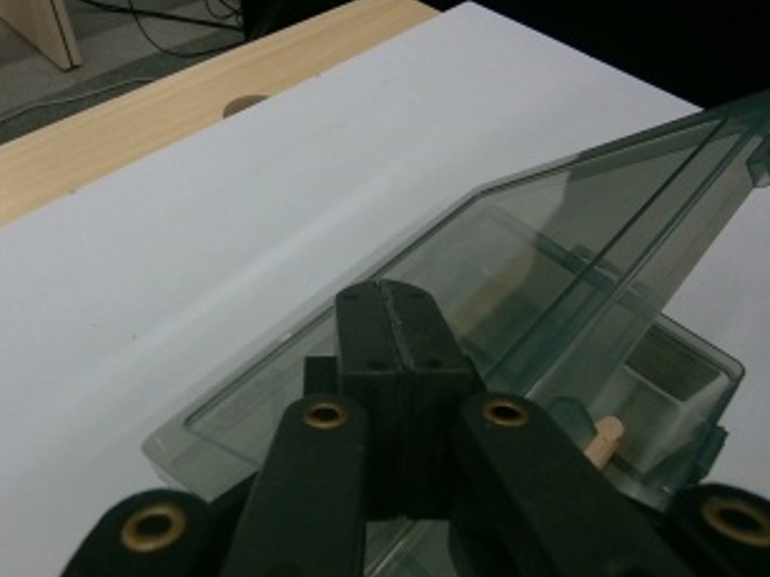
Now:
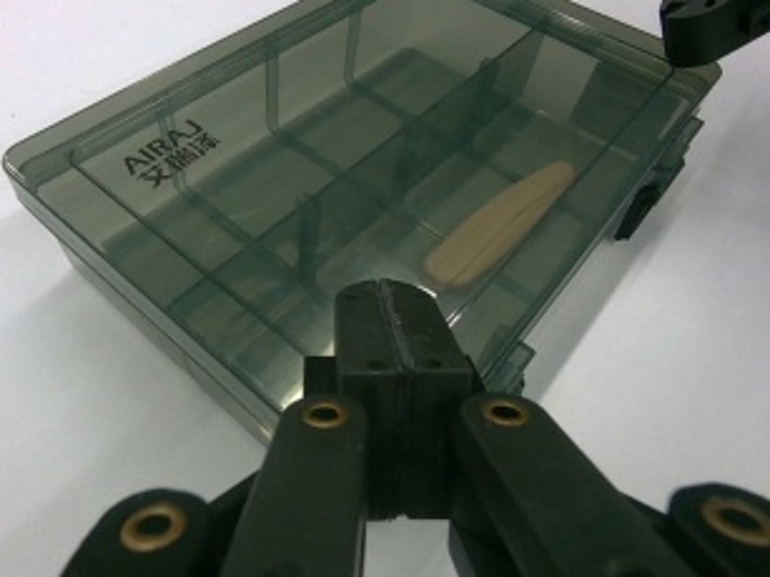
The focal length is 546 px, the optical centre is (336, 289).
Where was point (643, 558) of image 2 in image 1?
on the gripper
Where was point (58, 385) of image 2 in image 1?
out of view
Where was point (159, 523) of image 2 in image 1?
on the gripper
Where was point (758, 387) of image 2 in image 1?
out of view
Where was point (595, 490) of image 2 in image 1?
on the gripper
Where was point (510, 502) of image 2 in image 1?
on the gripper
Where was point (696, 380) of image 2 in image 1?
out of view
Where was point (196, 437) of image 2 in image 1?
out of view
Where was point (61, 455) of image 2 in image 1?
out of view
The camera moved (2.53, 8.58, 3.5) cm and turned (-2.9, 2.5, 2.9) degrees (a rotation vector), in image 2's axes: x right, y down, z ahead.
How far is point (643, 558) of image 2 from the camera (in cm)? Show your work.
In image 1: it moves with the camera, so can't triangulate
Depth by eye: about 4.7 cm
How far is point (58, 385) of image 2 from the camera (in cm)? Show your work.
In image 1: out of view, so can't triangulate
Depth by eye: about 16.0 cm
